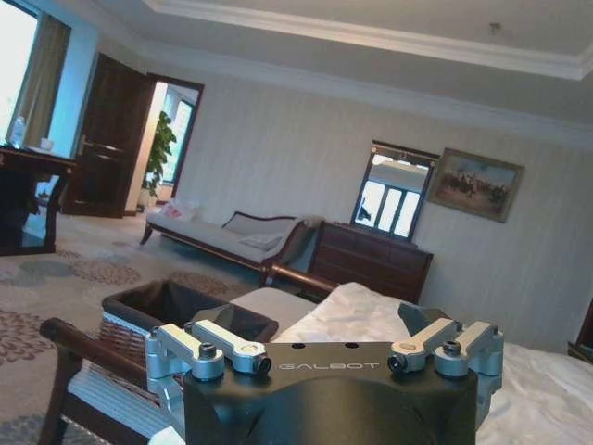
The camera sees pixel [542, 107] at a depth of 181.8 inches.
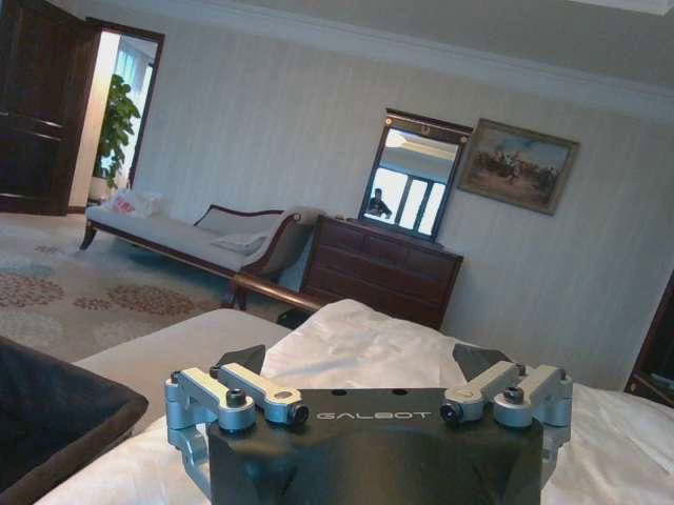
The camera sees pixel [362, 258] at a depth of 169.4 inches.
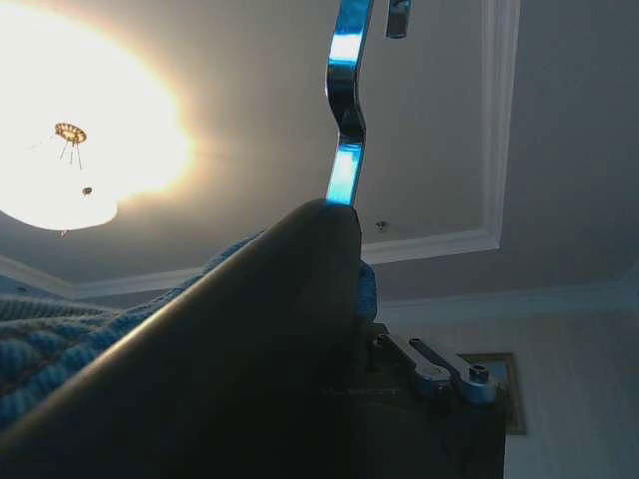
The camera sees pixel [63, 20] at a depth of 76.4 inches.
